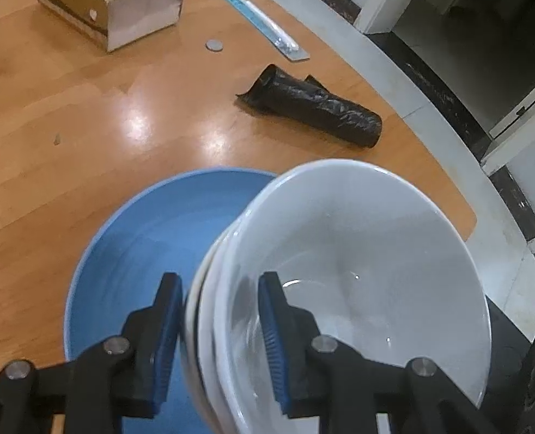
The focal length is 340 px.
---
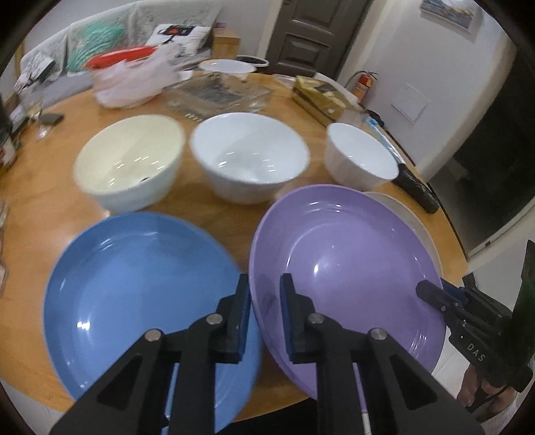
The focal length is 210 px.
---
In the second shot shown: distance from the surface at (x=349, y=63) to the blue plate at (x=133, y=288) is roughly 2.438 meters
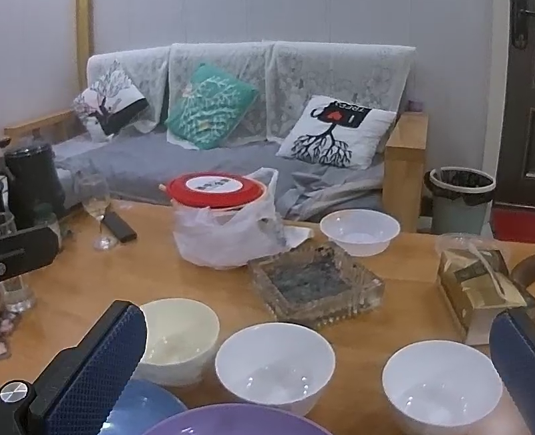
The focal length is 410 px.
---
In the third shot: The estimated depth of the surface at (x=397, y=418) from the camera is 0.336 meters.
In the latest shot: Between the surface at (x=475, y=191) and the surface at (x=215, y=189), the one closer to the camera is the surface at (x=215, y=189).
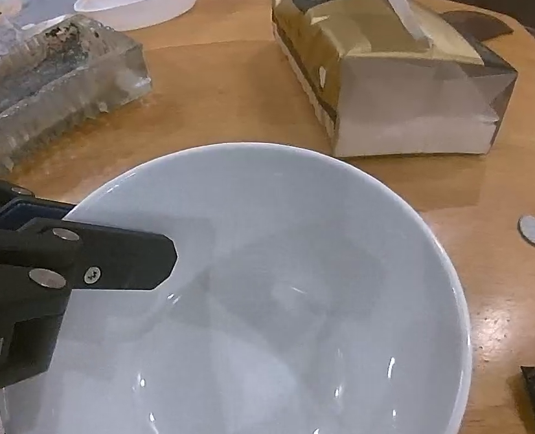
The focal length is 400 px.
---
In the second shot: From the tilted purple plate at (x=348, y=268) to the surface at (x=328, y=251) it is 0.025 meters.
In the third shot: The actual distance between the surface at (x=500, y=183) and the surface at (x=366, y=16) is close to 1.117 meters.
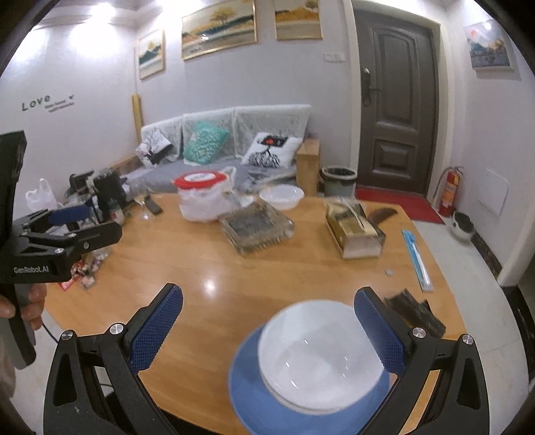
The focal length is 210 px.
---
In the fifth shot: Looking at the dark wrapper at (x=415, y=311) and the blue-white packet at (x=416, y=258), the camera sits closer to the dark wrapper.
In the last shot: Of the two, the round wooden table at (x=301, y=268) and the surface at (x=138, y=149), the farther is the surface at (x=138, y=149).
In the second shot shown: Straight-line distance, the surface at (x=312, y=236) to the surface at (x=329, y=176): 0.153 meters.
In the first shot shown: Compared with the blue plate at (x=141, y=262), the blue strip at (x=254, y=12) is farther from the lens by 0.180 meters.
